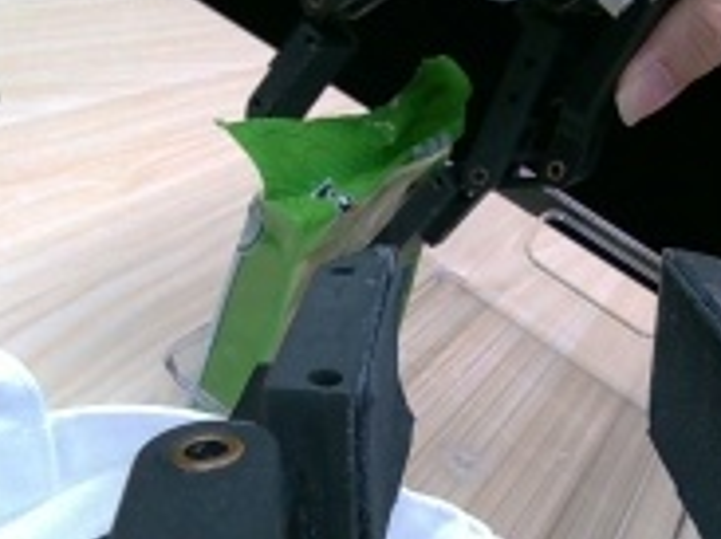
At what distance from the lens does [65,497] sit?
0.645 ft

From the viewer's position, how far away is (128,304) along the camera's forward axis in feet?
1.219

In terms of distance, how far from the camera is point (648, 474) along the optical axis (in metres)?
0.404

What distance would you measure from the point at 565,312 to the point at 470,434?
5.46 inches

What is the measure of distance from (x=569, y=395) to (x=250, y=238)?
0.258 m

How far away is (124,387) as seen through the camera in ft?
1.095

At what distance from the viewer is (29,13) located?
1.802 feet

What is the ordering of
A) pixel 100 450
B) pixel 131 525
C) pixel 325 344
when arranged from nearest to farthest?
pixel 131 525
pixel 325 344
pixel 100 450

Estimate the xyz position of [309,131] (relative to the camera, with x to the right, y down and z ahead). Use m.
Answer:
(-0.013, -0.036, 0.232)

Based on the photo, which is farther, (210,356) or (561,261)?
(561,261)

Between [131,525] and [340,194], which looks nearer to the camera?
[131,525]

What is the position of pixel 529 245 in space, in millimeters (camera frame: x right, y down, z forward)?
(107, -15, 531)

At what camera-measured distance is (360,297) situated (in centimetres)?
9.8

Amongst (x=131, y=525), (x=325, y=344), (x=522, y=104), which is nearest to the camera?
(x=131, y=525)

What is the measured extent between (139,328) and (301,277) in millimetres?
158

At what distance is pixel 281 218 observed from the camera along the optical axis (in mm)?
214

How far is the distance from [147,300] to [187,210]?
77 mm

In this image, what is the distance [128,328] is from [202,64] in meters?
0.273

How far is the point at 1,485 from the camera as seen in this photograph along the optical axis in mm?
184

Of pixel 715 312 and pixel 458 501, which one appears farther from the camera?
pixel 458 501

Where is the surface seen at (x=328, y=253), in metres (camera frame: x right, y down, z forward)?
(-0.008, -0.004, 0.230)

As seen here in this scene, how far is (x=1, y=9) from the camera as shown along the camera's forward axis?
0.541m

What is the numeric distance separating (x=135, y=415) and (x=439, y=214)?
10.3 cm
